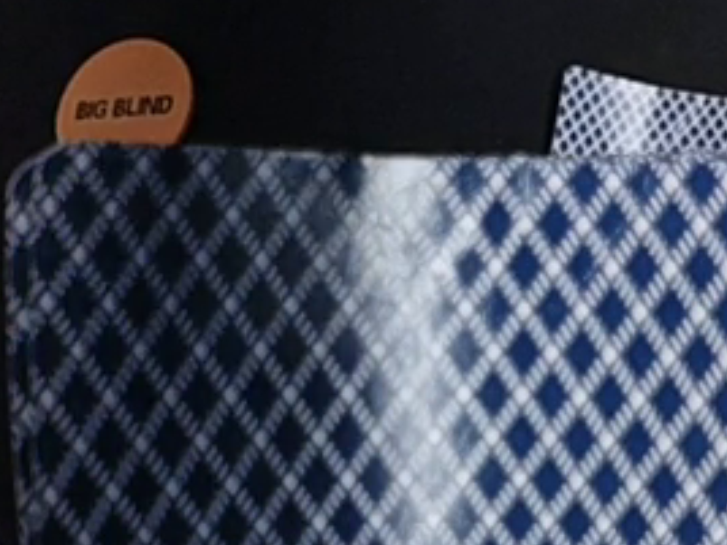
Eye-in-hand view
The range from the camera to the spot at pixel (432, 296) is 6.1 centimetres.
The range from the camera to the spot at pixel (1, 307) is 28.4 centimetres.
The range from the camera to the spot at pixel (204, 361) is 6.0 centimetres.
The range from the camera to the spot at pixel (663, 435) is 5.7 centimetres.
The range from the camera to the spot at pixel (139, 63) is 28.5 centimetres.
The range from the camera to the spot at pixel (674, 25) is 24.0 centimetres.
